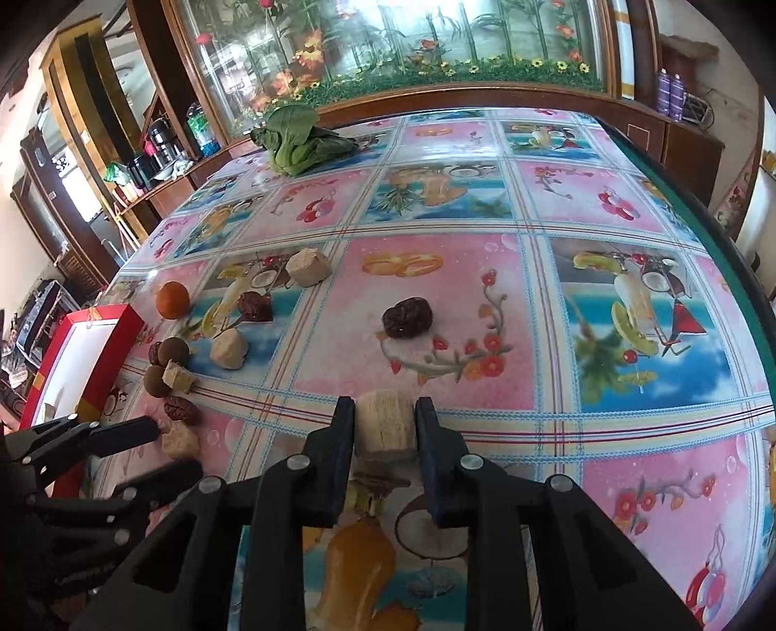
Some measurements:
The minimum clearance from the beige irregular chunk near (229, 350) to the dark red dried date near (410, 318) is 86 millimeters.
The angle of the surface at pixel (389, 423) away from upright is 78°.
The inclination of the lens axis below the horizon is 48°.
